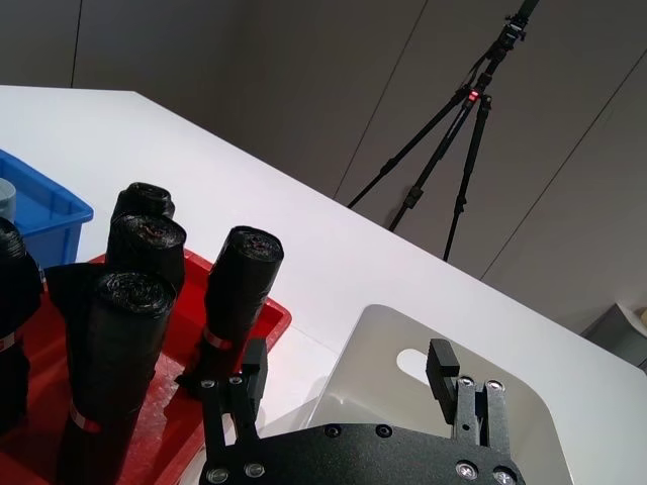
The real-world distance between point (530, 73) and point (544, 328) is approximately 131 cm.
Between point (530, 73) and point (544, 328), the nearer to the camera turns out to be point (544, 328).
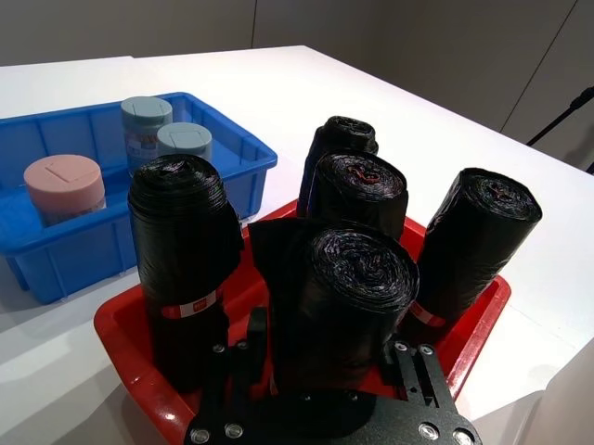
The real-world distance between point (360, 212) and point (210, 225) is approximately 7 cm.
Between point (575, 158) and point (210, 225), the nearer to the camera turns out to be point (210, 225).
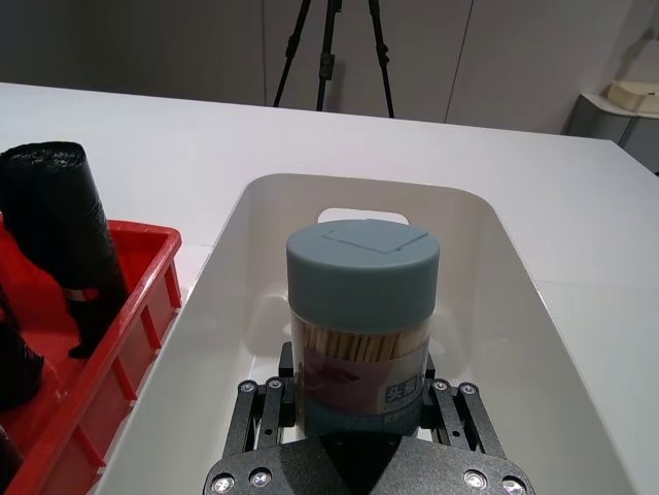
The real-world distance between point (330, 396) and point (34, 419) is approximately 26 cm.
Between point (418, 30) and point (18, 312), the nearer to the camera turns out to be point (18, 312).
